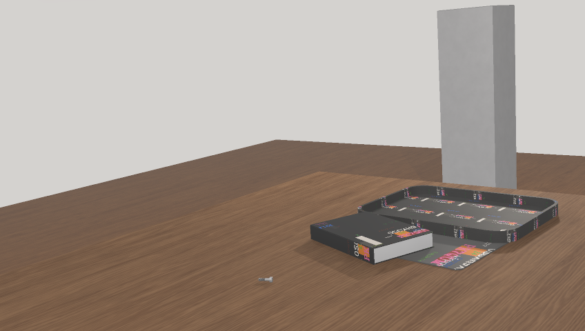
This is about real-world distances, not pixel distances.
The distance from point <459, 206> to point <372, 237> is 290 mm.
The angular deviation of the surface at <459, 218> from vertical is 90 deg.
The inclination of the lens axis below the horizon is 11 deg.
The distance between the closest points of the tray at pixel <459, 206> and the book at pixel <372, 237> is 8 mm.
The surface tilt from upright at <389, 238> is 90 deg.
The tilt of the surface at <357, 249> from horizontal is 90 deg.
